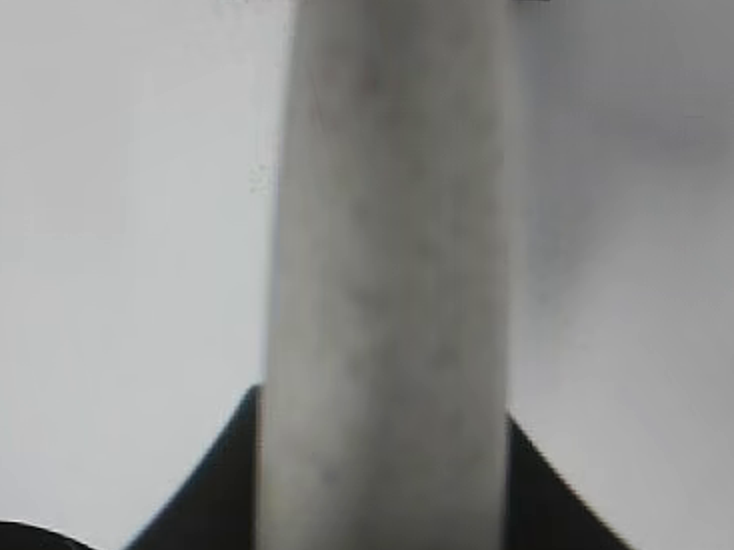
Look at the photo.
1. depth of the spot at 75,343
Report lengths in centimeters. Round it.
Depth: 26 cm.
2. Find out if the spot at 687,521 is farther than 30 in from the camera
no
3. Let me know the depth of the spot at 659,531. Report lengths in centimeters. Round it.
Close to 30 cm.
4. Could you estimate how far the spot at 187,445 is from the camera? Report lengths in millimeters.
Approximately 278 mm.
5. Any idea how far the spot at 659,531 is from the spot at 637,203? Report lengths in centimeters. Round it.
Somewhere around 11 cm.
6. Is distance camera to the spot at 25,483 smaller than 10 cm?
no
